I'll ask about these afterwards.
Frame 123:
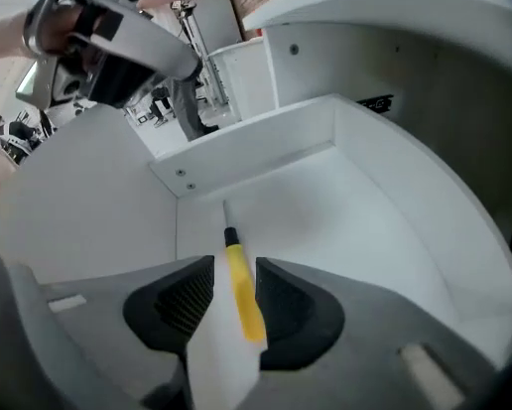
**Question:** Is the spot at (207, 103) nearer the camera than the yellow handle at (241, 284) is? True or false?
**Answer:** False

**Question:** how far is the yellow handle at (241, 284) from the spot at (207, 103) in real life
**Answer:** 221.3 cm

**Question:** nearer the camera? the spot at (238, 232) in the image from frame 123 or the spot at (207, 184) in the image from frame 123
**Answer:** The spot at (238, 232) in the image from frame 123

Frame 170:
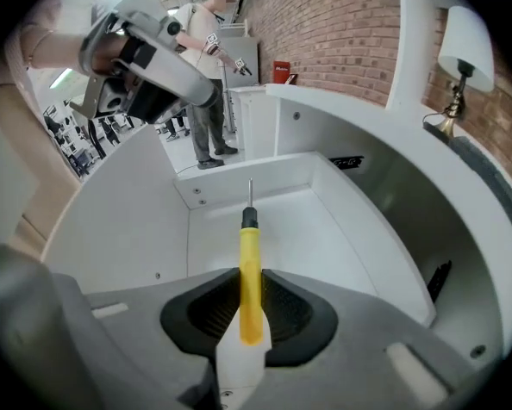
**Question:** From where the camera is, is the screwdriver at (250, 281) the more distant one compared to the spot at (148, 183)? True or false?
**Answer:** False

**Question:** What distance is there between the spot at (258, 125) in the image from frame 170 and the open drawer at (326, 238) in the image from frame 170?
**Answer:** 74.2 cm

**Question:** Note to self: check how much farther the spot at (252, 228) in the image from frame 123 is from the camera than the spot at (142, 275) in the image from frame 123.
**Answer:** 12.5 cm

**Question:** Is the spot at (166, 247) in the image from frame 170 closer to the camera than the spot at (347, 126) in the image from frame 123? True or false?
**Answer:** True

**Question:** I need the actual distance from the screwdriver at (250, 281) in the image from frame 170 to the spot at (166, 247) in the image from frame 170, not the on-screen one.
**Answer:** 13.1 cm

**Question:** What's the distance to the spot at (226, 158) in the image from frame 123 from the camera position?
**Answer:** 20.5 cm

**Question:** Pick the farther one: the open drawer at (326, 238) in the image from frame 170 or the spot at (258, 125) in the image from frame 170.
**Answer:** The spot at (258, 125) in the image from frame 170

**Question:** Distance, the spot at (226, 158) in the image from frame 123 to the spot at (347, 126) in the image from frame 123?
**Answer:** 18.4 cm

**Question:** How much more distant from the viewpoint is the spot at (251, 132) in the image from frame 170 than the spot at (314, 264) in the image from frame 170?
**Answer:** 55.3 cm

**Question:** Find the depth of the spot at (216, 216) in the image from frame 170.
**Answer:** 25.6 cm

